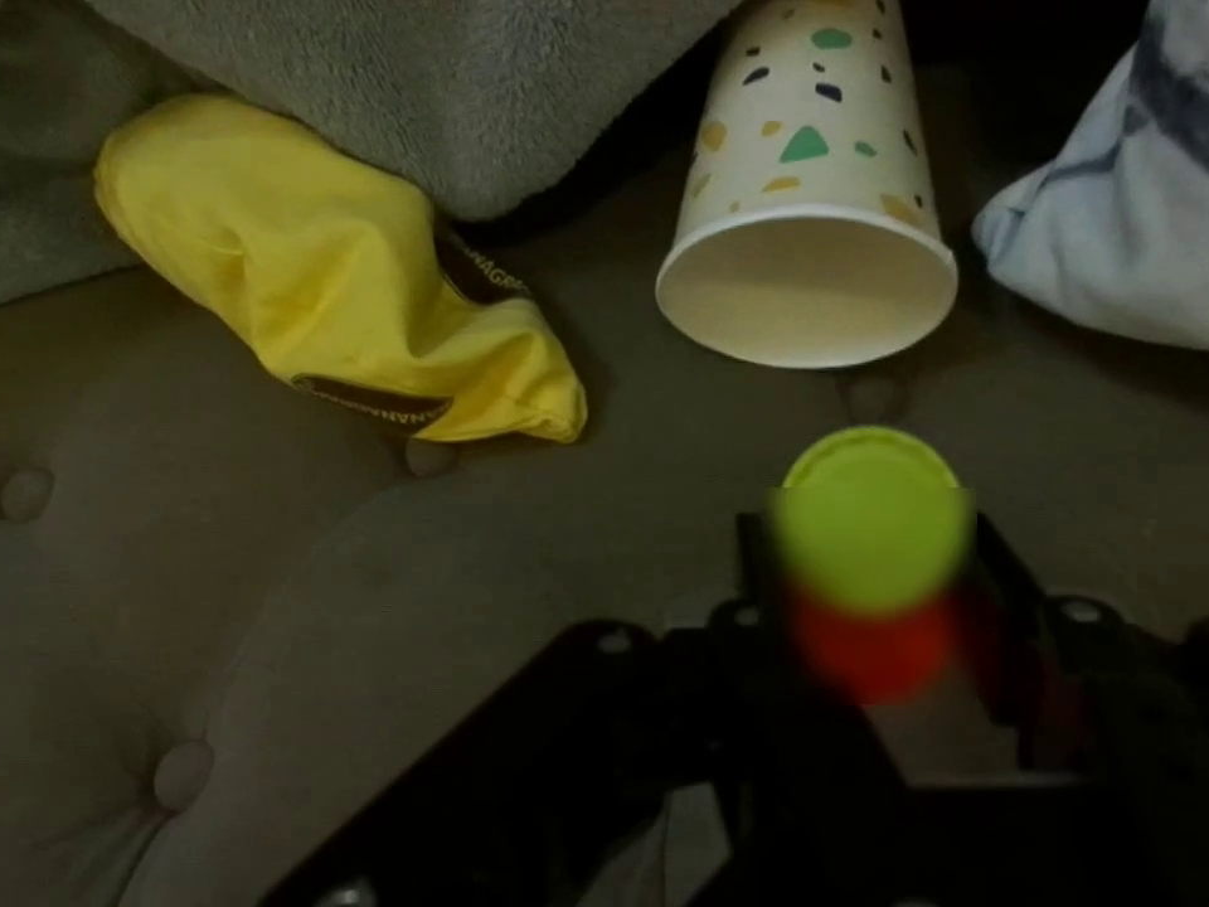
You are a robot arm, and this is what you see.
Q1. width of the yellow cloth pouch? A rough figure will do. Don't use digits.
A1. Seventy-three millimetres.

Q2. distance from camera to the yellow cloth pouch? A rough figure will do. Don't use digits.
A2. Two hundred seventy-nine millimetres.

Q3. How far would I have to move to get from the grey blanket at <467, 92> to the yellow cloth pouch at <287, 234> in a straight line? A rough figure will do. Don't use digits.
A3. Sixty-nine millimetres.

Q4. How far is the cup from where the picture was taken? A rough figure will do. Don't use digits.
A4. Three hundred seven millimetres.

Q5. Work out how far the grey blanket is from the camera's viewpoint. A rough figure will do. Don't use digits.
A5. Two hundred seventy-six millimetres.

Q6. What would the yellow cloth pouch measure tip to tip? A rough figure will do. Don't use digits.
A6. One hundred fifty-seven millimetres.

